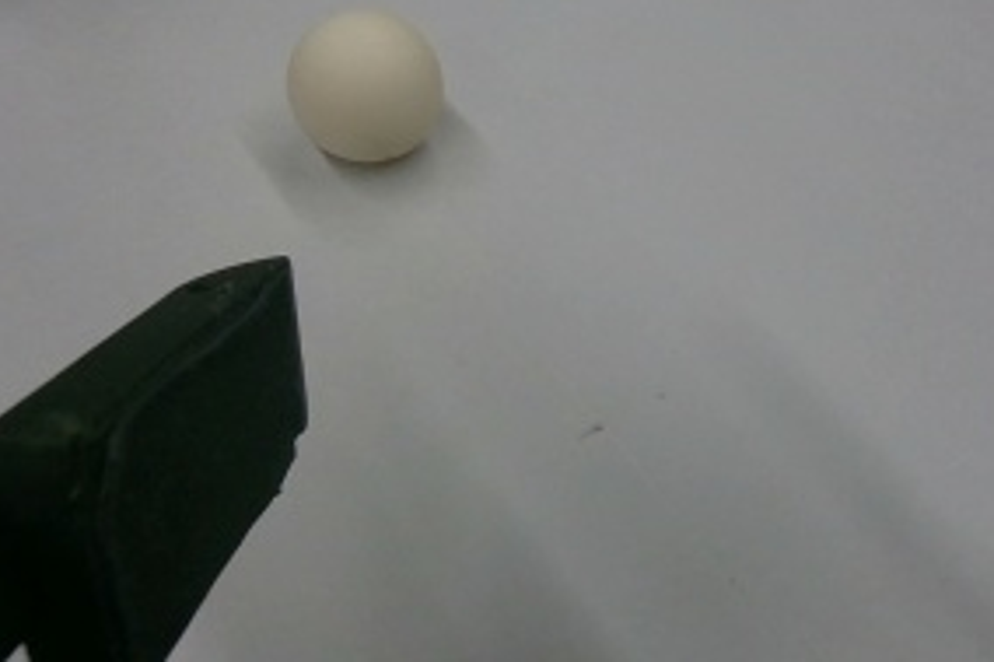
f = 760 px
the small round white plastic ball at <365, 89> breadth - 3.8 centimeters
